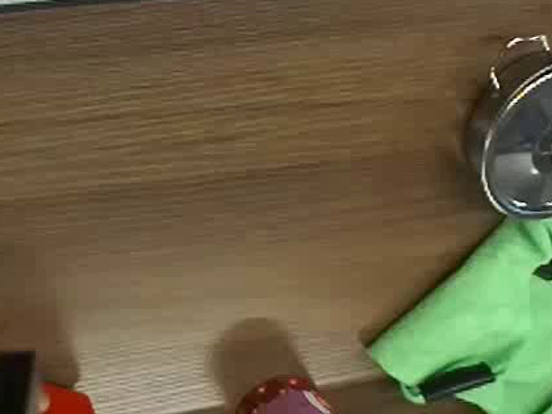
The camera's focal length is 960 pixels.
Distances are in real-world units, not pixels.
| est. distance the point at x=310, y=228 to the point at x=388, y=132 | 7.4 centimeters. |
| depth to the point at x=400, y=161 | 61.2 centimeters. |
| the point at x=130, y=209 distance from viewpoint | 56.4 centimeters. |
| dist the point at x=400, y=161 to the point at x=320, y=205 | 5.6 centimeters. |
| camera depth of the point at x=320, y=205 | 60.6 centimeters. |
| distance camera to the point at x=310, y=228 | 61.2 centimeters. |
